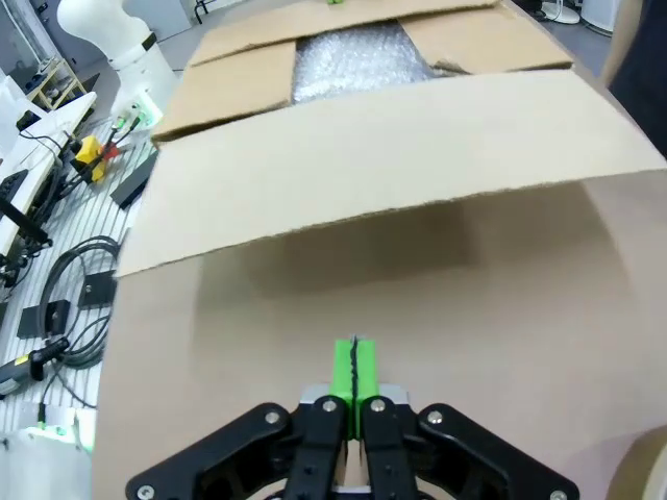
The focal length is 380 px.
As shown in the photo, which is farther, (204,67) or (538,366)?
(204,67)

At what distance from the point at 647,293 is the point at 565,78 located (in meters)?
0.182

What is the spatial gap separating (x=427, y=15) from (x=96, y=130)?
947mm

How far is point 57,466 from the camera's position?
1.017 feet

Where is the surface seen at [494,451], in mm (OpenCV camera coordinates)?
(41, 49, 81)

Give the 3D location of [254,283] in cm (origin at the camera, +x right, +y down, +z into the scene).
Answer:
(-6.5, 2.0, 30.3)

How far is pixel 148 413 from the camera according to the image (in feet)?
0.845

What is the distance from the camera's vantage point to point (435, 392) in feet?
0.747

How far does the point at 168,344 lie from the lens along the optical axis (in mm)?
288

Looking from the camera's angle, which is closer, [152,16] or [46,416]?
[46,416]

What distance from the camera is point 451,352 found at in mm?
240

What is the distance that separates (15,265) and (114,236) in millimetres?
303

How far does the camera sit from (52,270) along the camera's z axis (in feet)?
1.792

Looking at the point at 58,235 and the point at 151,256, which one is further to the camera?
the point at 58,235

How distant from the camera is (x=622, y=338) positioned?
0.211m

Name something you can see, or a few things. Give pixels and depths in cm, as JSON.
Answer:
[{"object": "bubble wrap", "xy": [361, 57], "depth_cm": 30.2}]

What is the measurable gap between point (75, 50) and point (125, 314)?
16.249ft

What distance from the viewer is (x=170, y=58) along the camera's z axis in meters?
2.769
